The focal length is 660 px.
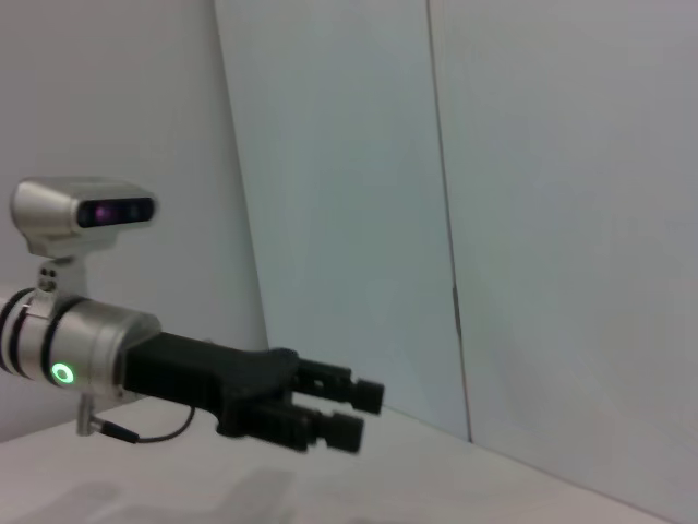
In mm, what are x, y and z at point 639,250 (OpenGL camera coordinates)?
(200, 9, -470)

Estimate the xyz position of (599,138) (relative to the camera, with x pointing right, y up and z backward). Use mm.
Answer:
(175, 90, -479)

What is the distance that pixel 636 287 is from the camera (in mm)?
478

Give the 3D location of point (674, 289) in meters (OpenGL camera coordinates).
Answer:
(0.217, -0.018, -0.455)

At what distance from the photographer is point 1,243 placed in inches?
30.63

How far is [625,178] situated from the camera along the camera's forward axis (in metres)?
0.468

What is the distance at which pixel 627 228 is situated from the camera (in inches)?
18.67

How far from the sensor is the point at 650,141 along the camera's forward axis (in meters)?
0.450

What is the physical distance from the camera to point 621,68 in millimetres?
456

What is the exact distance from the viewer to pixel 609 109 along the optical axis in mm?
469

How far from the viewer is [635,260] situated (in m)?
0.474

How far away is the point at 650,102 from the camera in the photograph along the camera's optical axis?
44.5 cm
